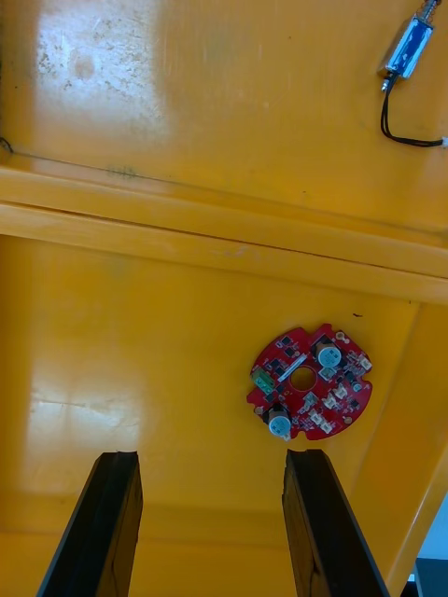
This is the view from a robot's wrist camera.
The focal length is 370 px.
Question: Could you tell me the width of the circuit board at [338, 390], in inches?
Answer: approximately 3.4 in

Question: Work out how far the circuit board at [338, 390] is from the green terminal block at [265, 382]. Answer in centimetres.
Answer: approximately 5.8 cm

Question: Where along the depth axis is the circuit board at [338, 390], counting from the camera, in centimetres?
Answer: approximately 27.4 cm

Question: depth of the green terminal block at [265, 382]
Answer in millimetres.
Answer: approximately 262 mm

